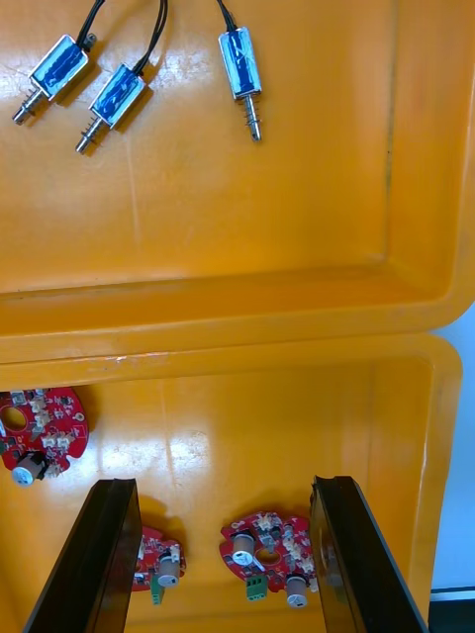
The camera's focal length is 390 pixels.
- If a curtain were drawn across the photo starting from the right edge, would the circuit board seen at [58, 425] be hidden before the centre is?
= no
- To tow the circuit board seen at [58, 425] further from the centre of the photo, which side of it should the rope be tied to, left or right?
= left
